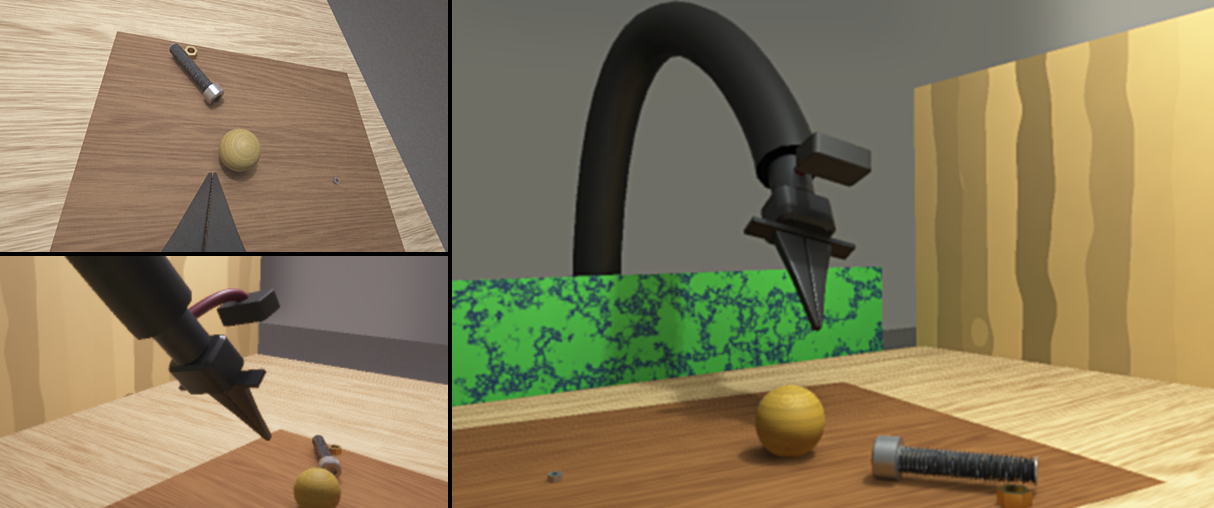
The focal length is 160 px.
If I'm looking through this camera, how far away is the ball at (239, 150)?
Around 19.1cm.
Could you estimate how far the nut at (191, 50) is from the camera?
Around 28.9cm.
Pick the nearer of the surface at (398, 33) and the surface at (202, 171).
The surface at (202, 171).
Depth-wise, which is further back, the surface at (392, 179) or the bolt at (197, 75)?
The surface at (392, 179).
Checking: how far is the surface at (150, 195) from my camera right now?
Around 20.2cm.
